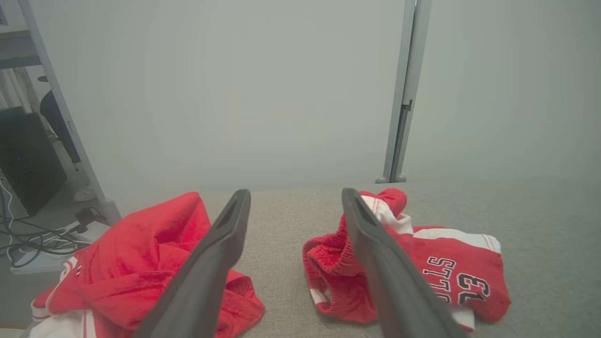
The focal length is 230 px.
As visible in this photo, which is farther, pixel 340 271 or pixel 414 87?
pixel 414 87

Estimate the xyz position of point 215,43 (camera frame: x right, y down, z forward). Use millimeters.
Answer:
(-224, -364, 601)

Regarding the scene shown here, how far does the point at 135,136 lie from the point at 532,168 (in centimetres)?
140.6

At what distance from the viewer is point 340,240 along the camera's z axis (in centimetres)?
22.4

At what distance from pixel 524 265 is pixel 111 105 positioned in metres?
0.952

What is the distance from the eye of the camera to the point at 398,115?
739 millimetres

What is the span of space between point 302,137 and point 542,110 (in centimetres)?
84.1

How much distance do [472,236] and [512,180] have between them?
1.208 feet

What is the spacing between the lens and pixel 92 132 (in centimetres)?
66.0

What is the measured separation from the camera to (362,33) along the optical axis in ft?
2.050

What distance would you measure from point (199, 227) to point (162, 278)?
0.353 feet

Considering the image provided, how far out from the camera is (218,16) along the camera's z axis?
575 millimetres

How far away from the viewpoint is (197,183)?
76.8 cm

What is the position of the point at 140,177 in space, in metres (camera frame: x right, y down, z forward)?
(-0.517, -0.011, 0.738)

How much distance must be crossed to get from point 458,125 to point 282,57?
61.8 centimetres

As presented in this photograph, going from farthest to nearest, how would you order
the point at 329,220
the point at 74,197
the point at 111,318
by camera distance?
the point at 74,197 > the point at 329,220 > the point at 111,318

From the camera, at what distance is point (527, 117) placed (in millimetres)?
763

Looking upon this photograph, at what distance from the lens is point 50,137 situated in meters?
1.288

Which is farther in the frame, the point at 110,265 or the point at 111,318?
the point at 110,265

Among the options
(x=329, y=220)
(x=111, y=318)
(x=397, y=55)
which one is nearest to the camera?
(x=111, y=318)

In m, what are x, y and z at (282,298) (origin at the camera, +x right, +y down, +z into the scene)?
(-0.019, 0.133, 0.258)

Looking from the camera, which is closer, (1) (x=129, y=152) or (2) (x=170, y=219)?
(2) (x=170, y=219)

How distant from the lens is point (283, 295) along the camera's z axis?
0.262 metres
